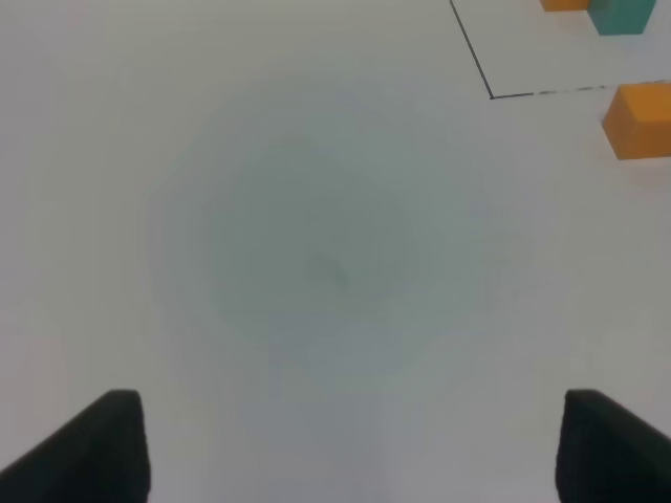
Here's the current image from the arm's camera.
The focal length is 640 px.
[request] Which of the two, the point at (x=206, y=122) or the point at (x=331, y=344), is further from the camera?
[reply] point at (x=206, y=122)
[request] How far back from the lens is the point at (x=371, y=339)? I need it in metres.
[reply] 0.39
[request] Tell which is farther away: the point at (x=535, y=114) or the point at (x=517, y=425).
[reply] point at (x=535, y=114)
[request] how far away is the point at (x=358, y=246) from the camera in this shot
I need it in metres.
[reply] 0.44
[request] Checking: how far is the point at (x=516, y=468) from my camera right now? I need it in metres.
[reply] 0.35
